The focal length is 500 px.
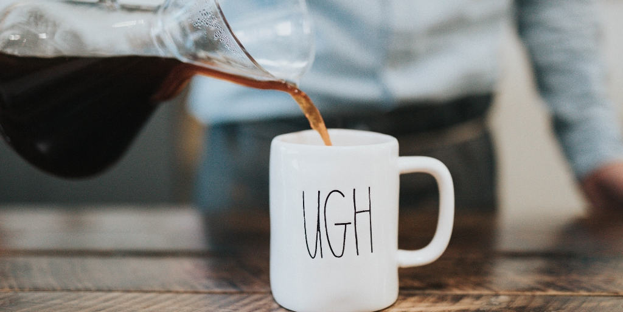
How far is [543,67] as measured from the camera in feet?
3.47

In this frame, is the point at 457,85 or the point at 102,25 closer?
the point at 102,25

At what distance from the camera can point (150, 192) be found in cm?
205

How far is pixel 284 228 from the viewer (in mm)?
498

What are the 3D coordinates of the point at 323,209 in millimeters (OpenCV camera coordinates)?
(11, 51, 472)

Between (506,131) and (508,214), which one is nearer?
(508,214)

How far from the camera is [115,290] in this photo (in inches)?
21.8

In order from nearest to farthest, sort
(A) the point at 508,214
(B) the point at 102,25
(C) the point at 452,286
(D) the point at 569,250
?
1. (B) the point at 102,25
2. (C) the point at 452,286
3. (D) the point at 569,250
4. (A) the point at 508,214

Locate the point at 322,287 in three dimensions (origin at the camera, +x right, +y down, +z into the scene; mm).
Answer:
(11, 126, 483)

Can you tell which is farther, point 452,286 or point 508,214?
point 508,214

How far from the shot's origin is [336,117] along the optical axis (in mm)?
928

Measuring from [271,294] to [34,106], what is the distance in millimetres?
305

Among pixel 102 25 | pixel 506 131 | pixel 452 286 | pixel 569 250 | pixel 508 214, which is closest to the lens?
pixel 102 25

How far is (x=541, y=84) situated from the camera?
1078 mm

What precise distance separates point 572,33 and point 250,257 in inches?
31.6

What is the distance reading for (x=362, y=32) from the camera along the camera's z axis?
0.89 metres

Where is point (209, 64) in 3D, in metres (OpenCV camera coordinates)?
(-0.10, -0.09, 0.48)

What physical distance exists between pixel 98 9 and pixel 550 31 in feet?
2.93

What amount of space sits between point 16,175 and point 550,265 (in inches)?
79.1

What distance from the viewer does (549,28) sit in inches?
40.6

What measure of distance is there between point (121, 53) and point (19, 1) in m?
0.10

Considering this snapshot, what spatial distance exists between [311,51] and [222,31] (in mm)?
124

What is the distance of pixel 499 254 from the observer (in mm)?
671
